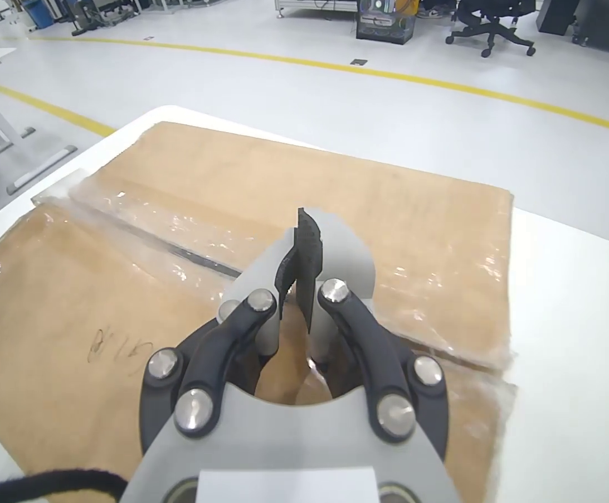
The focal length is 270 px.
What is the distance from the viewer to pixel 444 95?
1614mm

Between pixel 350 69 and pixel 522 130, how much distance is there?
1249mm

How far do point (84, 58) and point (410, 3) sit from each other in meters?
3.540

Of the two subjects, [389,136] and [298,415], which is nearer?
[298,415]

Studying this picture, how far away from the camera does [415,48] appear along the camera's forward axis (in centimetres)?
202.5

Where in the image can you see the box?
(94, 291)

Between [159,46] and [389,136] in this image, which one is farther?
[159,46]

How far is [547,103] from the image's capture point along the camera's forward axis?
1.476m

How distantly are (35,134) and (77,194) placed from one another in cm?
266.5

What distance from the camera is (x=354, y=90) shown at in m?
1.738

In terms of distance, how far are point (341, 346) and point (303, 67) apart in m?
2.443

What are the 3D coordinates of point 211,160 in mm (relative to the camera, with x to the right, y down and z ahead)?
(-78, -74, 214)

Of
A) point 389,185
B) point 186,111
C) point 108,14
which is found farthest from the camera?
point 108,14

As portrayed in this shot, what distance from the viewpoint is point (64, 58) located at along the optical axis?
2828 mm

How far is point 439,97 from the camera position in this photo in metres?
1.607

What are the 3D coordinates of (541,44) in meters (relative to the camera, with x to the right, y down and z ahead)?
(1.974, -1.699, 1.914)

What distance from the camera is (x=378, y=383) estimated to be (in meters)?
0.064

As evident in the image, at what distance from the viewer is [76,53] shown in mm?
2882
